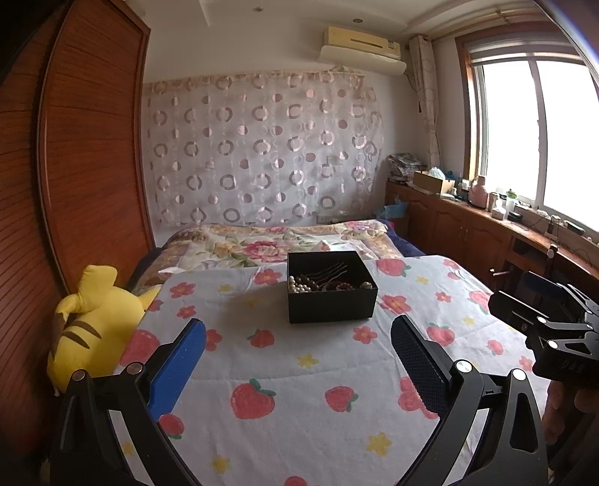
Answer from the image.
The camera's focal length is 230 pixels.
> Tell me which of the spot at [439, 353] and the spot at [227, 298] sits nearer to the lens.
The spot at [439, 353]
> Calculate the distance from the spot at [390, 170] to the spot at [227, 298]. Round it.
2.3m
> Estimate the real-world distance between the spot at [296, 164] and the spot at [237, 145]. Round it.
0.6m
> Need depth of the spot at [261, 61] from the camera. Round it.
1.5m
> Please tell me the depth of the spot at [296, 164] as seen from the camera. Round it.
2.0m
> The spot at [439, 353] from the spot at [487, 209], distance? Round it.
1.8m
